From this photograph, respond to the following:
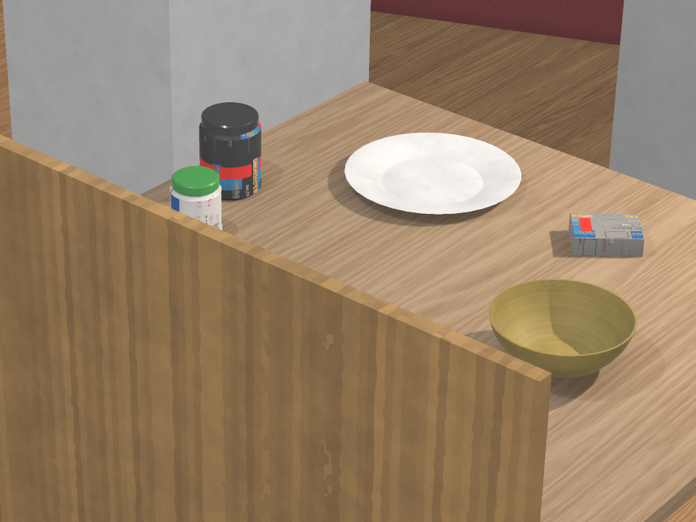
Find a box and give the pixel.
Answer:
[606, 235]

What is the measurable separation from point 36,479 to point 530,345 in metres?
0.64

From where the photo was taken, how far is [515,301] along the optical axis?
263.1 cm

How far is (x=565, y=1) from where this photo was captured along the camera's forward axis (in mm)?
5310

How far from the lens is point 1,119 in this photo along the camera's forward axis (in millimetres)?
4178

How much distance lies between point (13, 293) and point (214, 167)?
0.51 metres

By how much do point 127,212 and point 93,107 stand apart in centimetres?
165.6

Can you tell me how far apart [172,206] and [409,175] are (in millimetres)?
392

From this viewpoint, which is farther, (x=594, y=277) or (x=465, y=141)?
(x=465, y=141)

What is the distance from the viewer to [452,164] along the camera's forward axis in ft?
9.99

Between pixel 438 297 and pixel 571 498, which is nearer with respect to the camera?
pixel 571 498

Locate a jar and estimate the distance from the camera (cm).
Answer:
(232, 148), 290.0 cm

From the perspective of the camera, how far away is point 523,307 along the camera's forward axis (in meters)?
2.64

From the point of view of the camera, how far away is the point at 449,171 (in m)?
3.03

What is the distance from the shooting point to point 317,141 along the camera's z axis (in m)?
3.12

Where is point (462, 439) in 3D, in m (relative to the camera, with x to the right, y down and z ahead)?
(0.114, 0.179, 2.086)

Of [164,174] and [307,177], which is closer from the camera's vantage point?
[307,177]

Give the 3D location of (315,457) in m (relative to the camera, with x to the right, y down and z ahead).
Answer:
(-0.036, 0.212, 2.245)

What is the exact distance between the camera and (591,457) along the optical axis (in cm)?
241.8
